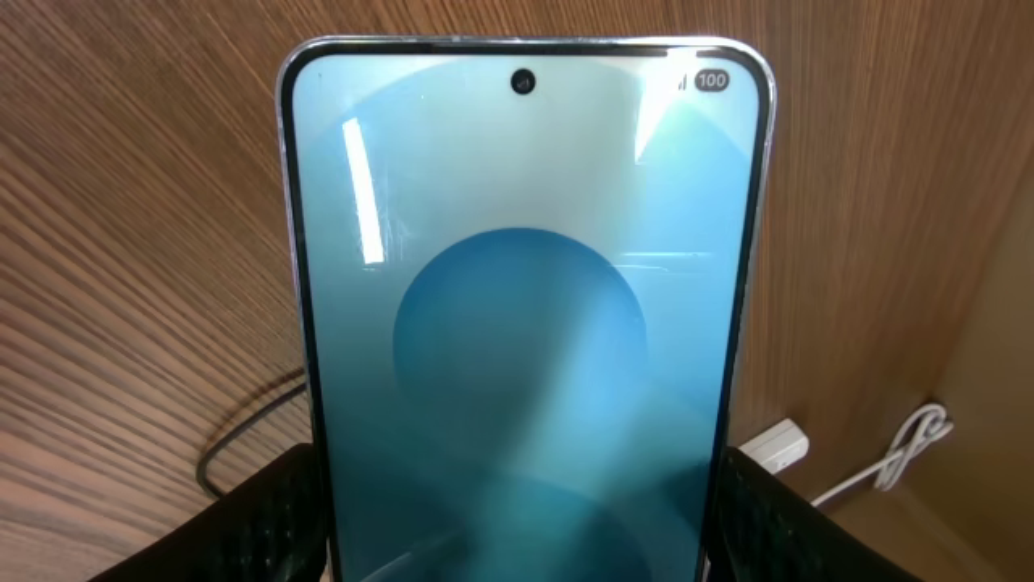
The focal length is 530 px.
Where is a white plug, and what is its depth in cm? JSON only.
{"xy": [777, 447], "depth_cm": 49.6}
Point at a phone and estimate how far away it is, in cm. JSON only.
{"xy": [525, 175], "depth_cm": 7.8}
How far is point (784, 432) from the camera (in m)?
0.502
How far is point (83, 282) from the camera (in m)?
0.191
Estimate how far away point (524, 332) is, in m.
0.085
